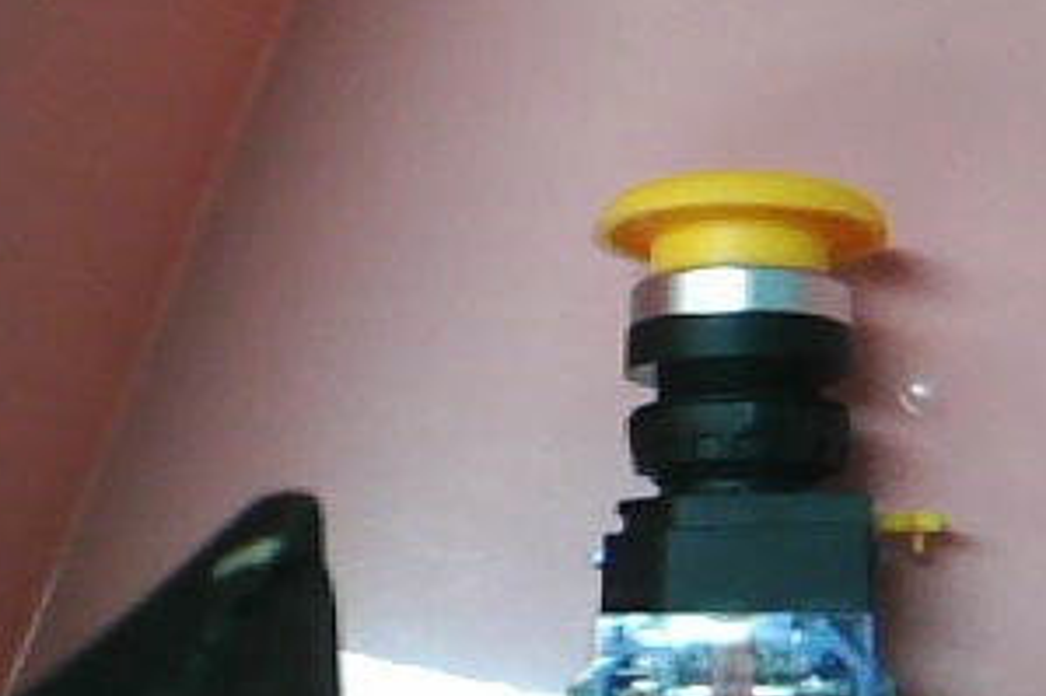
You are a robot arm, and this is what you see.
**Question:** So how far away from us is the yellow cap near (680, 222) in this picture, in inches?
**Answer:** approx. 8.7 in

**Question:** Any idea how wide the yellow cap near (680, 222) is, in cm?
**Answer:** approx. 1.1 cm

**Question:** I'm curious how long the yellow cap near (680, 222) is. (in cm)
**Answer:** approx. 3.7 cm

